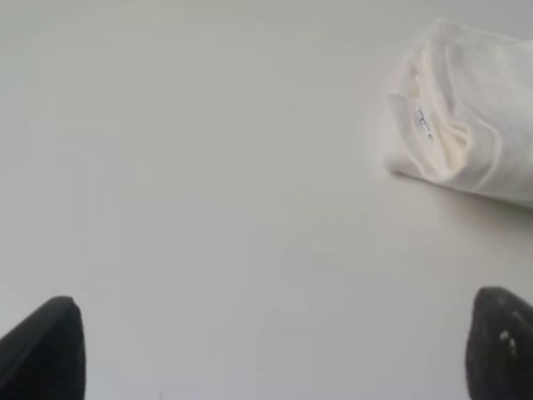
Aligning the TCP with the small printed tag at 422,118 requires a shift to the right.
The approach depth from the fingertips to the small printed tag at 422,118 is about 345mm.
